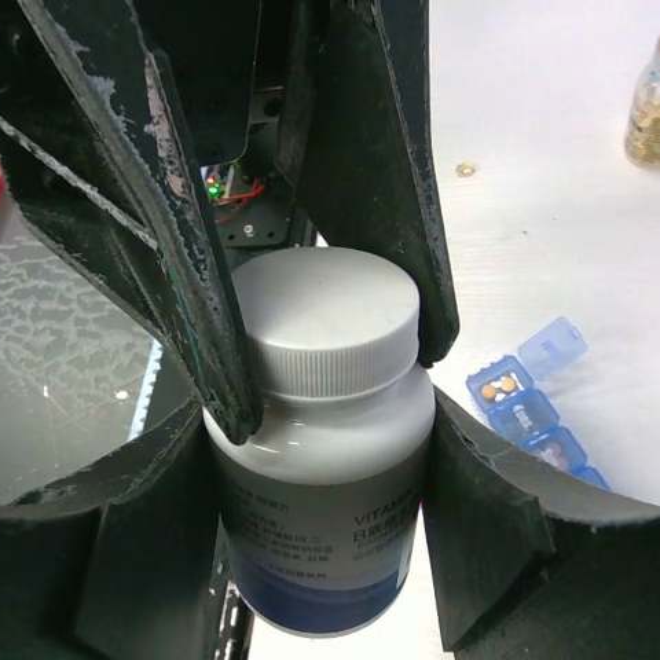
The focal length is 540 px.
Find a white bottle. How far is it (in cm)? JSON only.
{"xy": [322, 488], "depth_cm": 9.7}
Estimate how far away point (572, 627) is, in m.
0.06
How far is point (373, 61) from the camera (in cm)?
10.0
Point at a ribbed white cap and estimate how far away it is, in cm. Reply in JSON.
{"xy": [332, 312], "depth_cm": 9.4}
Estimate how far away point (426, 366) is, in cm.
11.5
